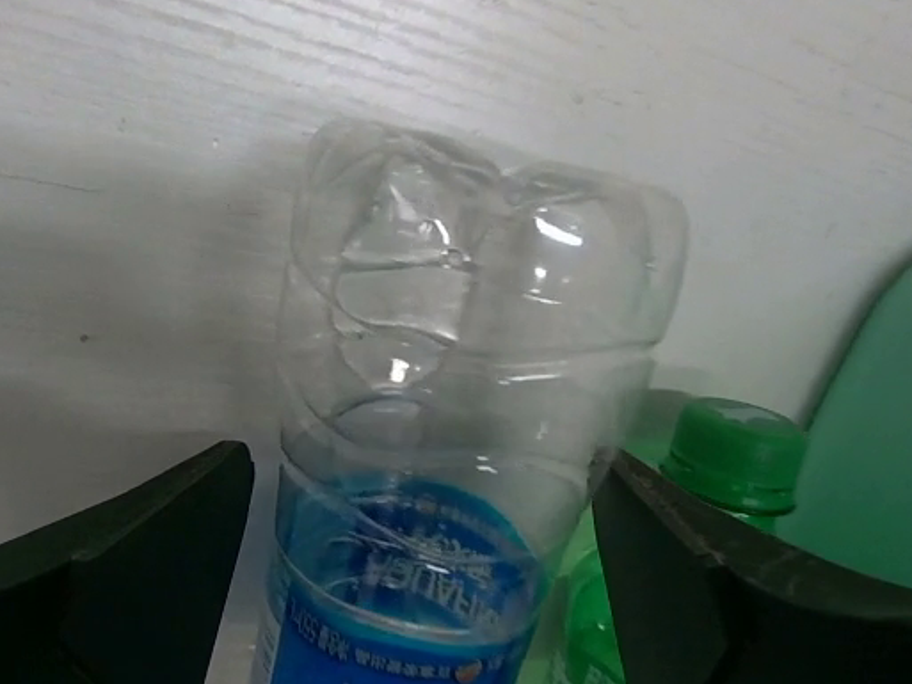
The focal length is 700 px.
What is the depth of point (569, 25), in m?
0.15
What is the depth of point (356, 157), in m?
0.14
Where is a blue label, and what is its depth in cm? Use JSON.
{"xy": [402, 628], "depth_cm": 11.9}
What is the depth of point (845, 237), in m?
0.20
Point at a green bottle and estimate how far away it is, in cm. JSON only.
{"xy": [733, 453], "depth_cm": 16.0}
